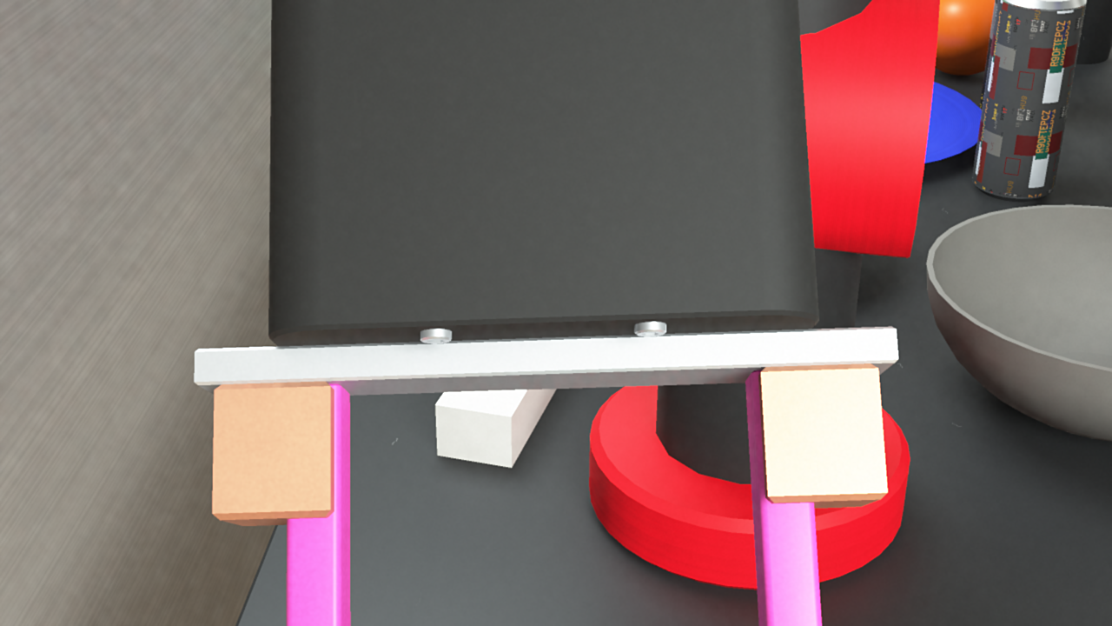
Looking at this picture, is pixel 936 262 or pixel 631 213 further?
pixel 936 262

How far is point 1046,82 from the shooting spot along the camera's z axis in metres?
0.930

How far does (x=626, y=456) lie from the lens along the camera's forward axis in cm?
63.9

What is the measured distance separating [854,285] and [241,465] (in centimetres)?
40.2

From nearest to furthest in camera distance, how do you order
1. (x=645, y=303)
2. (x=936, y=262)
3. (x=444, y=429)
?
(x=645, y=303) → (x=444, y=429) → (x=936, y=262)

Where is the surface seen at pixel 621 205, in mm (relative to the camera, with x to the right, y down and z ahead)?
(10, -17, 233)

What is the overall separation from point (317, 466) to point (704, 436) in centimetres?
39.4

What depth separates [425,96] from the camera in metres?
0.237

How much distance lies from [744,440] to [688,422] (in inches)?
1.01

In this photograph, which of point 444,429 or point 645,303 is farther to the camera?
point 444,429

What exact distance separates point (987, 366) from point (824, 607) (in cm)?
15.9

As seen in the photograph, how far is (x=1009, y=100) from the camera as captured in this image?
0.943 m

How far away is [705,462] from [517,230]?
405mm

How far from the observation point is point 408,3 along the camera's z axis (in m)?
0.240

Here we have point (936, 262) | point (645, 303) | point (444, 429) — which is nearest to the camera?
point (645, 303)

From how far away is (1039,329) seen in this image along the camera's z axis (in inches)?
31.40

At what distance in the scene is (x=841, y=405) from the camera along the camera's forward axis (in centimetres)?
23.9

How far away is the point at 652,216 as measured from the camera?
232 millimetres

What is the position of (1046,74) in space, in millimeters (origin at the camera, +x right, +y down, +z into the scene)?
(307, -149, 928)

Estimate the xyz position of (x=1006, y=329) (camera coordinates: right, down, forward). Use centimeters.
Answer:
(24.1, 0.9, 79.1)

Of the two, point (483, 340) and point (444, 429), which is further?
point (444, 429)

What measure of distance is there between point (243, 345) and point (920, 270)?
49.0 centimetres

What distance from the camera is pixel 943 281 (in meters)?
0.771
